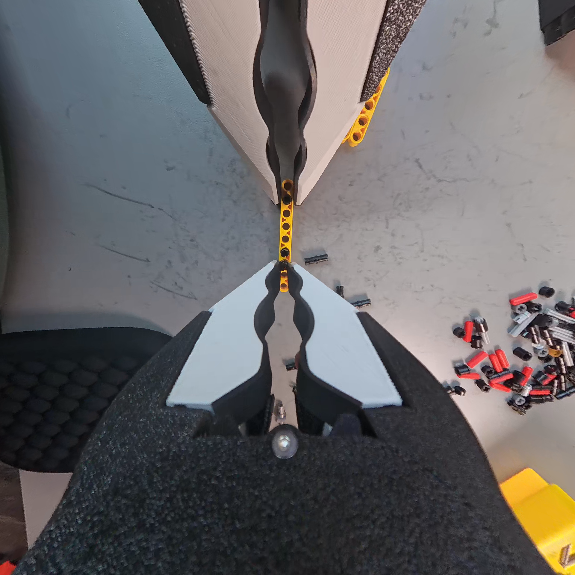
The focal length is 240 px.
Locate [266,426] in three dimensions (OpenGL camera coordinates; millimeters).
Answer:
(-18, -119, -206)

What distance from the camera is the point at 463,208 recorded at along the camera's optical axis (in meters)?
0.157

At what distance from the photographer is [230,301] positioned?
0.330 ft

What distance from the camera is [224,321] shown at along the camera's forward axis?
3.53 inches

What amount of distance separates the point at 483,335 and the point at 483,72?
0.546 ft

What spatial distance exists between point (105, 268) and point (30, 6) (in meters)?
0.142

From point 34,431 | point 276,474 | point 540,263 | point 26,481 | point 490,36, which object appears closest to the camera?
point 276,474

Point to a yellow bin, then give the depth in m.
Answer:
[541,516], 0.185 m

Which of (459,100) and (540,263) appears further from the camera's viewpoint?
(540,263)

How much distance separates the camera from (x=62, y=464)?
0.198m

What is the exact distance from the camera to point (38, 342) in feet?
0.571

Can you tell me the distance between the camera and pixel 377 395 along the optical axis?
0.214 ft

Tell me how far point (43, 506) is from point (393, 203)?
42.6 centimetres

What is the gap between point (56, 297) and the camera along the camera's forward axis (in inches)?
6.97

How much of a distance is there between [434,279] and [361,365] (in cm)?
13.2

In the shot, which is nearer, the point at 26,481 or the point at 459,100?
the point at 459,100

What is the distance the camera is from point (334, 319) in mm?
92

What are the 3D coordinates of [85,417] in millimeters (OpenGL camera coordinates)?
(-154, -100, -185)
